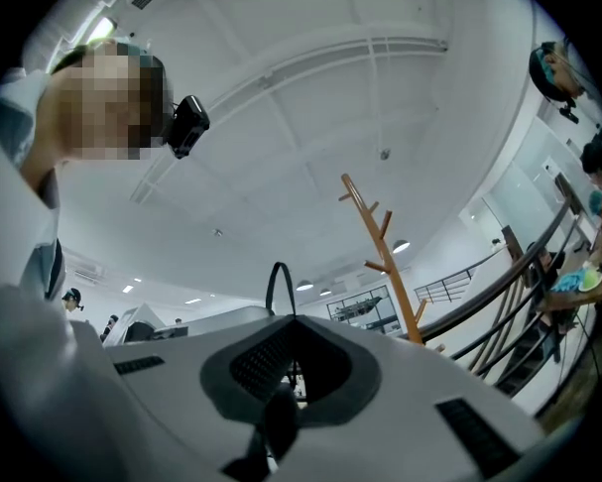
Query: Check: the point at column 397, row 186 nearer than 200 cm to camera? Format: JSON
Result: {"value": false}
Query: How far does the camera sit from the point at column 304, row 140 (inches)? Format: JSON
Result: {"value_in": 79.7}
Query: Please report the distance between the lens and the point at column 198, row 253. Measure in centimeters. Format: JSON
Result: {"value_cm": 283.3}
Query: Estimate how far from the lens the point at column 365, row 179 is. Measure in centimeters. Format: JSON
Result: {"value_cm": 288.4}
